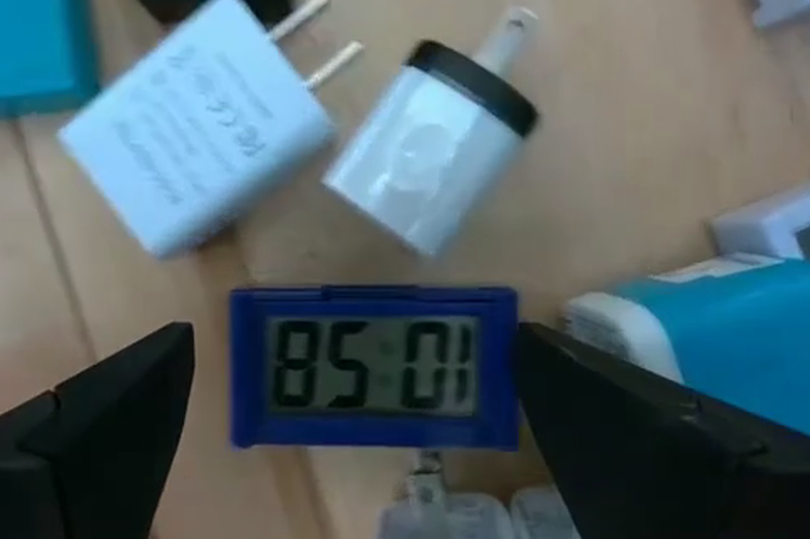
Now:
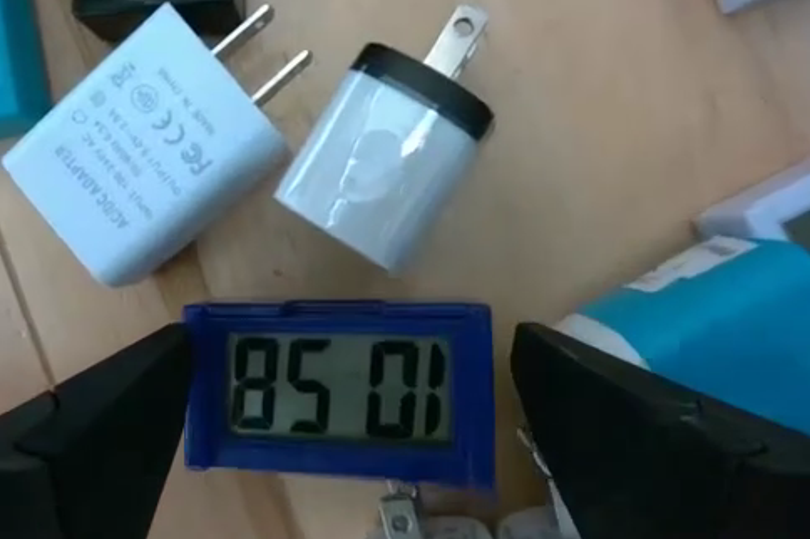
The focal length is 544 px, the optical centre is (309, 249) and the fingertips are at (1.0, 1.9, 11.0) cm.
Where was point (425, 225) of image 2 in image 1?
[467, 215]
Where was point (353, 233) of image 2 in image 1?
[398, 220]
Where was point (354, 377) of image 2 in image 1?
[390, 355]
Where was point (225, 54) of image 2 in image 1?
[280, 40]
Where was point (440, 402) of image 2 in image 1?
[469, 376]
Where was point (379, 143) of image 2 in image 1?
[428, 136]
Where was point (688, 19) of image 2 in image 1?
[721, 31]
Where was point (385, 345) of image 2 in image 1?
[420, 326]
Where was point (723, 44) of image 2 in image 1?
[754, 59]
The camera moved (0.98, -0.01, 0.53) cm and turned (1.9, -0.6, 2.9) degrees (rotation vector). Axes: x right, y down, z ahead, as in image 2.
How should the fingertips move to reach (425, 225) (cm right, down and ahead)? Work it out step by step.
Match in image 1: (467, 215)
Lens distortion: small
Corrected for the turn = (467, 215) rotated by (-1.9, 0.6, -2.9) degrees = (471, 225)
Disparity in x = 471 − 425 = 46 px
Pixels from centre = 471 − 309 = 162 px
Depth = (focal length × move right − pixels from centre × move ahead) ÷ disparity = (544 × 0.98 − 162 × 0.53) ÷ 46 = (533.12 − 85.86) ÷ 46 = 447.26 ÷ 46 = 9.7 cm
Right of the camera = (x − centre x) × depth ÷ focal length = (425 − 309) × 9.7 ÷ 544 = 2.1 cm
Down from the camera = (y − centre y) × depth ÷ focal length = (225 − 249) × 9.7 ÷ 544 = -0.4 cm
Offset = (right, down, depth) − fingertips = (2.1, -0.4, 9.7) − (1.0, 1.9, 11.0) = (1.1, -2.3, -1.3) cm
Would closing now pinch that exact spot? no
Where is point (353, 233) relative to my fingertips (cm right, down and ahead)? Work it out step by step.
Match in image 1: (398, 220)
Lens distortion: small
Corrected for the turn = (398, 220) rotated by (-1.9, 0.6, -2.9) degrees = (403, 233)
Disparity in x = 403 − 353 = 50 px
Pixels from centre = 403 − 309 = 94 px
Depth = (focal length × move right − pixels from centre × move ahead) ÷ disparity = (544 × 0.98 − 94 × 0.53) ÷ 50 = (533.12 − 49.82) ÷ 50 = 483.3 ÷ 50 = 9.7 cm
Right of the camera = (x − centre x) × depth ÷ focal length = (353 − 309) × 9.7 ÷ 544 = 0.8 cm
Down from the camera = (y − centre y) × depth ÷ focal length = (233 − 249) × 9.7 ÷ 544 = -0.3 cm
Offset = (right, down, depth) − fingertips = (0.8, -0.3, 9.7) − (1.0, 1.9, 11.0) = (-0.2, -2.2, -1.3) cm
Would closing now pinch that exact spot? no
